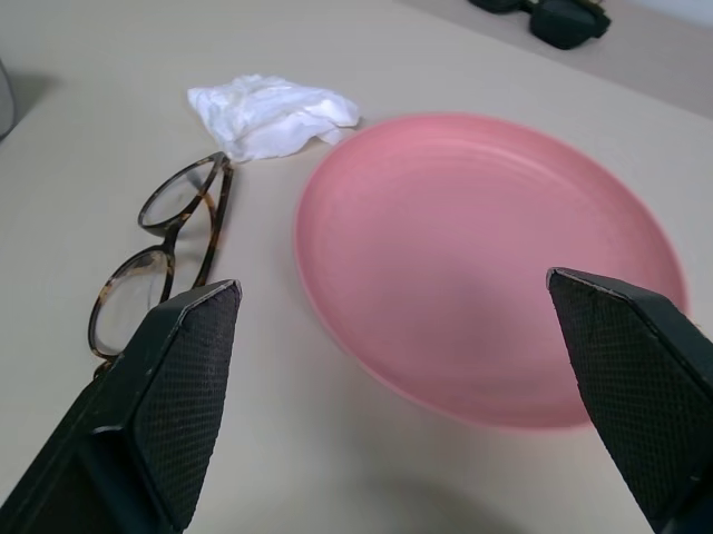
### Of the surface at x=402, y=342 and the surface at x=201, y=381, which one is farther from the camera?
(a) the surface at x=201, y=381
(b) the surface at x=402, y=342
b

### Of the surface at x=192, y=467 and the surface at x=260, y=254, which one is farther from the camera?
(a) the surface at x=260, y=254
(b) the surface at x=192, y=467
a

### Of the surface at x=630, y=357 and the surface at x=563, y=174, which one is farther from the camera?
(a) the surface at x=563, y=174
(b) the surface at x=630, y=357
a

